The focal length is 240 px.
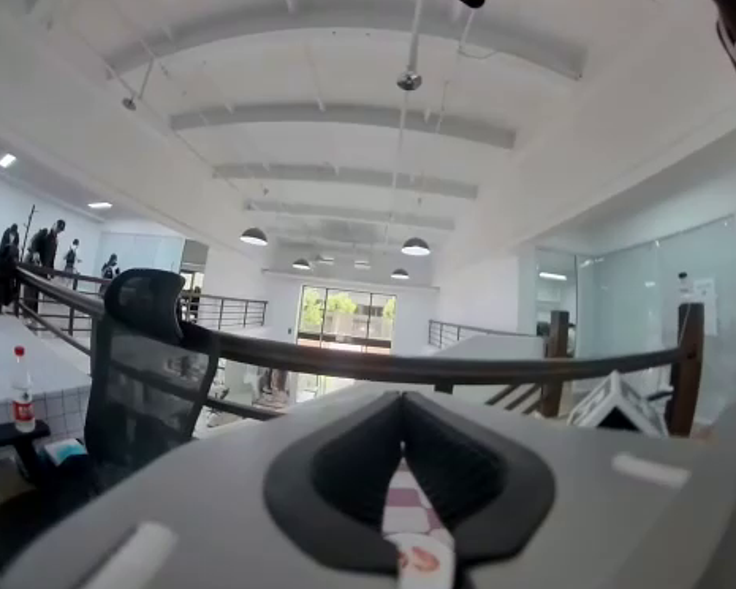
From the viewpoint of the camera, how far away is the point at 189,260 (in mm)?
4625

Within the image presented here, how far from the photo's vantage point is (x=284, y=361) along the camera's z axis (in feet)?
2.19

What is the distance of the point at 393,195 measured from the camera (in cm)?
405.7

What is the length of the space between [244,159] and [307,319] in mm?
3591

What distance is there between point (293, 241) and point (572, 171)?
563.2 centimetres

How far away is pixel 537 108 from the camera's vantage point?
1.97 meters

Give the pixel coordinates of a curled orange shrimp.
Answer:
(424,558)

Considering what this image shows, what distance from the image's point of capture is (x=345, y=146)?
3.33 meters

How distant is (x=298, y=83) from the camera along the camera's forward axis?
224.9 cm

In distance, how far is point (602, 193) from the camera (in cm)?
138.0

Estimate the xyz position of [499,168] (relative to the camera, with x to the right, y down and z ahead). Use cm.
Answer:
(211.2, -204.2, 321.7)

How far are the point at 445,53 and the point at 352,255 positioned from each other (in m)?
4.49

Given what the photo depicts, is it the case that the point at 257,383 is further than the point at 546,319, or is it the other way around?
the point at 257,383

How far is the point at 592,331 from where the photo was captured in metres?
2.99

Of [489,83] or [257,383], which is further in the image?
[257,383]

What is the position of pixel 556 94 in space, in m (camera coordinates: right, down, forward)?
(2.052, -2.219, 1.639)

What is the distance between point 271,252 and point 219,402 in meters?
5.61

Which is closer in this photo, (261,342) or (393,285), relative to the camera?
(261,342)
